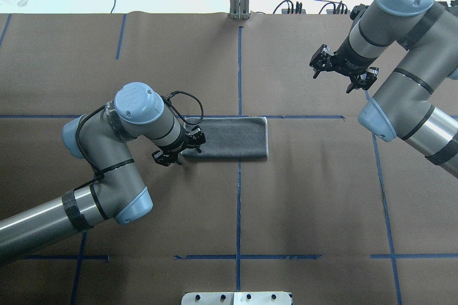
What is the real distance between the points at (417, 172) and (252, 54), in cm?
61.7
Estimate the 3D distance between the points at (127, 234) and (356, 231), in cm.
60.0
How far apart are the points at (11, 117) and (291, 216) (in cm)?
87.5
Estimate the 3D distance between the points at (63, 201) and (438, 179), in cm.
91.3
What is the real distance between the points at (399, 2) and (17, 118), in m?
1.029
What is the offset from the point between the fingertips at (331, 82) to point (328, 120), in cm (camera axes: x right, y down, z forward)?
3.1, 8.2, 14.2
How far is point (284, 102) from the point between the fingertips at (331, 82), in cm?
19.1
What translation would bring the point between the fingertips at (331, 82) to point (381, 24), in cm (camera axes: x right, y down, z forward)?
0.8, -3.5, -26.0
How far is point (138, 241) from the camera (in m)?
0.766
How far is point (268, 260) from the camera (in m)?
0.754
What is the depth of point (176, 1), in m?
1.200
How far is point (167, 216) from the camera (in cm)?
79.0
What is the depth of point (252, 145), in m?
0.855
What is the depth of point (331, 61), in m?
0.675
